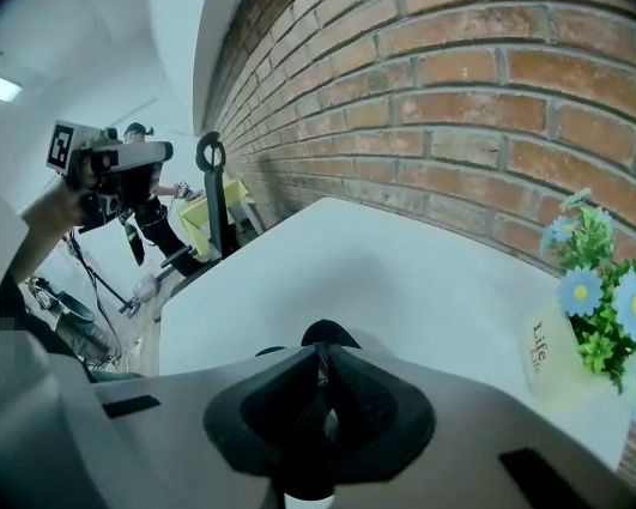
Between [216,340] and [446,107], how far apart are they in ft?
1.734

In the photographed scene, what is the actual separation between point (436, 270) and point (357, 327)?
158 millimetres

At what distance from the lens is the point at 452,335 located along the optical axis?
7.08 inches

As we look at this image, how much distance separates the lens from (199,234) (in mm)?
1394

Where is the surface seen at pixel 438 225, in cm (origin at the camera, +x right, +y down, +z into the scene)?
(24.4, -6.0, 32.2)

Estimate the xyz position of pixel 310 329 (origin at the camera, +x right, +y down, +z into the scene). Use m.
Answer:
(-0.009, 0.094, 0.214)

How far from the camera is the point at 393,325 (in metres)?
0.220

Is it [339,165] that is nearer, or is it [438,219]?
[438,219]

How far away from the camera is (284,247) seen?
434 millimetres

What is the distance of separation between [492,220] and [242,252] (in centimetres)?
55.6

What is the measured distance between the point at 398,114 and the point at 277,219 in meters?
1.175

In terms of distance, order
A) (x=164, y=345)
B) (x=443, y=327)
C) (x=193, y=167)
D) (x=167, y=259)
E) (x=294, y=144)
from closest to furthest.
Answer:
(x=443, y=327) < (x=164, y=345) < (x=294, y=144) < (x=167, y=259) < (x=193, y=167)

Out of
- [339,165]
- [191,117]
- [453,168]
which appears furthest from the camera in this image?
[191,117]

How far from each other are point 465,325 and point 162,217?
6.355 ft

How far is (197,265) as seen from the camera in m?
1.478

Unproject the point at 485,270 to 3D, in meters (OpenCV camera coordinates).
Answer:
(0.265, 0.023, 0.222)

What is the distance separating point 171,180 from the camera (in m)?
1.860

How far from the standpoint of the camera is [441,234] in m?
0.310

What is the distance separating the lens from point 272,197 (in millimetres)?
1108

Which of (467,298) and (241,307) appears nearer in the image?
(467,298)

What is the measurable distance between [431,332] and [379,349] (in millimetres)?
71

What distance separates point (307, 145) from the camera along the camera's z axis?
52.0 centimetres

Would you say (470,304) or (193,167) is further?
(193,167)
